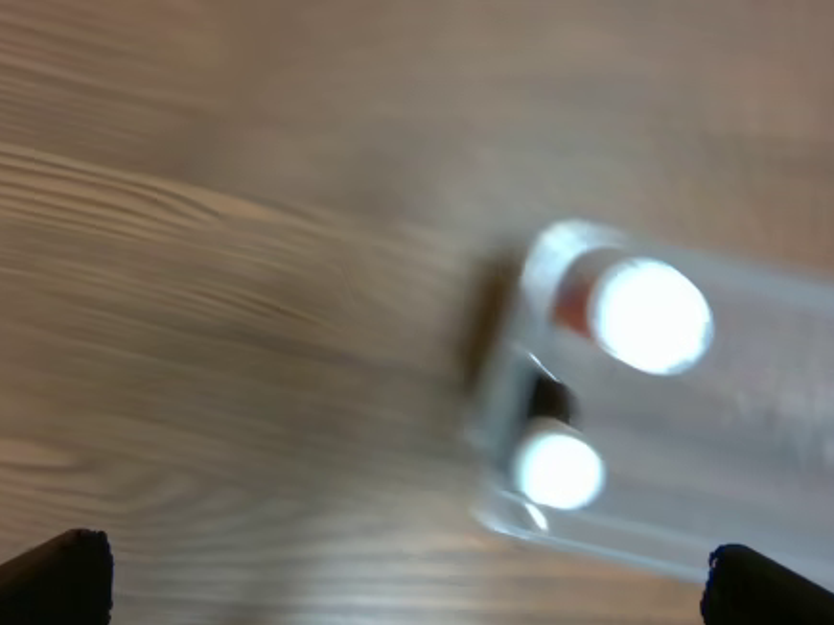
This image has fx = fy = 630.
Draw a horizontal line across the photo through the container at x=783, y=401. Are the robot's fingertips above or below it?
In the photo, the robot's fingertips are below the container at x=783, y=401.
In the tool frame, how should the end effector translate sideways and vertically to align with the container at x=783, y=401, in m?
Go 0.217 m to the right and 0.112 m down.
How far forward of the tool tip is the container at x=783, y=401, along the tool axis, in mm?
234 mm.
